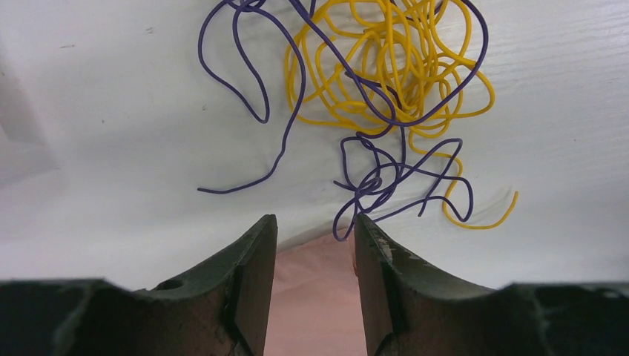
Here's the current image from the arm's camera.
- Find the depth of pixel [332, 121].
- Depth: 17.5 centimetres.
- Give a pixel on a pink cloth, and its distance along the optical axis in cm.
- [314, 297], 22.4 centimetres
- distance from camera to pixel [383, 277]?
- That's 7.9 centimetres.
